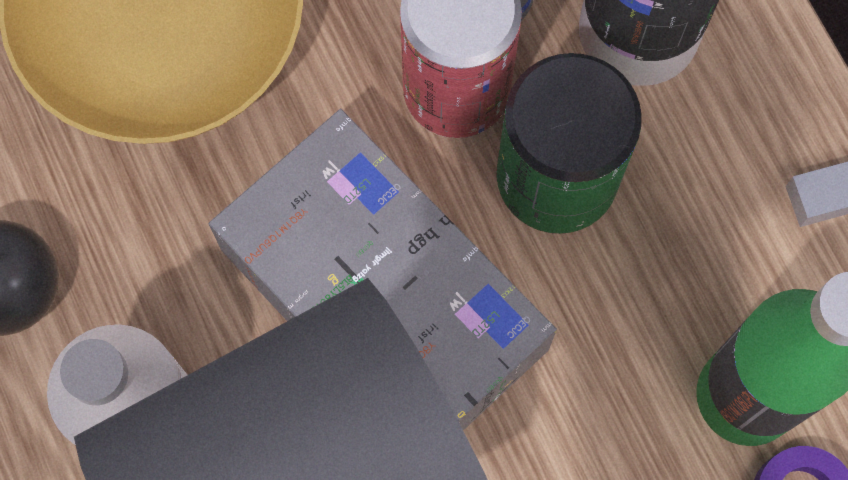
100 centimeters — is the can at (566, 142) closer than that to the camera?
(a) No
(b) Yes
(b) Yes
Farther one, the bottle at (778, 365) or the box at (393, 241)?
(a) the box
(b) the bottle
(a) the box
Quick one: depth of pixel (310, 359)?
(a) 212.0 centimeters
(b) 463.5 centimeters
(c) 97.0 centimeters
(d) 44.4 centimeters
(d) 44.4 centimeters
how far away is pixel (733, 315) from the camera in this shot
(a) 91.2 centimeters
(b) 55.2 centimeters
(a) 91.2 centimeters
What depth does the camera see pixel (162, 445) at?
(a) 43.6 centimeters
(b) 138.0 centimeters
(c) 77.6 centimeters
(a) 43.6 centimeters
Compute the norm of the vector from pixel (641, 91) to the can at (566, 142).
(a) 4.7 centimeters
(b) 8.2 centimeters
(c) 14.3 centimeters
(c) 14.3 centimeters
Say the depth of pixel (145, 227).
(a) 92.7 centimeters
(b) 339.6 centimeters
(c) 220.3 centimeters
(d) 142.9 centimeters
(a) 92.7 centimeters
